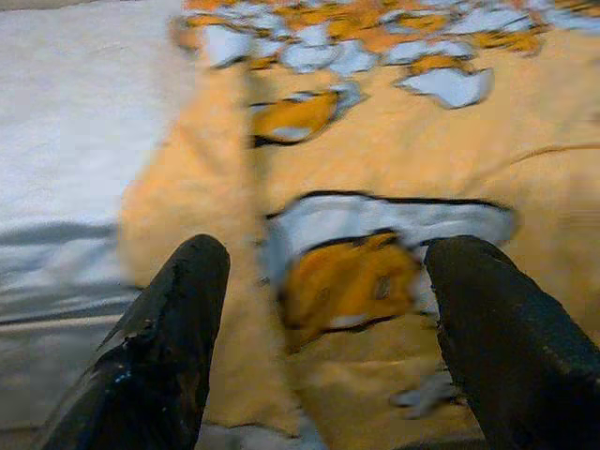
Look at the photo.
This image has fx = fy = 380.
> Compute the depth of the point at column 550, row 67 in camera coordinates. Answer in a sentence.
The point at column 550, row 67 sits about 521 millimetres away.
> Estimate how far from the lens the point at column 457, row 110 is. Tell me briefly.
455 millimetres or so.
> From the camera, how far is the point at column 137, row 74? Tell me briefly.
688 millimetres.
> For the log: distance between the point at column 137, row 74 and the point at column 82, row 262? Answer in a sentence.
I get 437 millimetres.
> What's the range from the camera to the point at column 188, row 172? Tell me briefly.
Depth: 360 millimetres.
